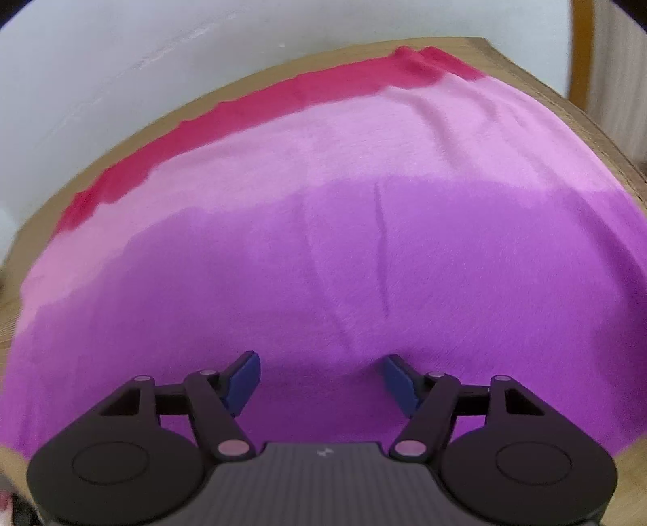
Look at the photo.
<question>Is the white wall at column 121, row 61 at less than 20 cm from the camera?
[A] No [B] Yes</question>
<answer>A</answer>
<question>Is the surface at column 186, row 288 at less than 45 cm from the camera?
[A] Yes [B] No</question>
<answer>A</answer>
<question>Is the surface at column 264, row 83 at less than 40 cm from the camera?
[A] Yes [B] No</question>
<answer>B</answer>
<question>Is the surface at column 321, row 432 at less than 20 cm from the camera?
[A] Yes [B] No</question>
<answer>A</answer>
<question>Is the surface at column 358, row 280 at less than 30 cm from the camera?
[A] No [B] Yes</question>
<answer>B</answer>
<question>Is the surface at column 412, row 380 at less than 17 cm from the camera?
[A] No [B] Yes</question>
<answer>B</answer>
<question>the camera and the surface at column 178, row 174 more than 77 cm apart?
[A] Yes [B] No</question>
<answer>B</answer>
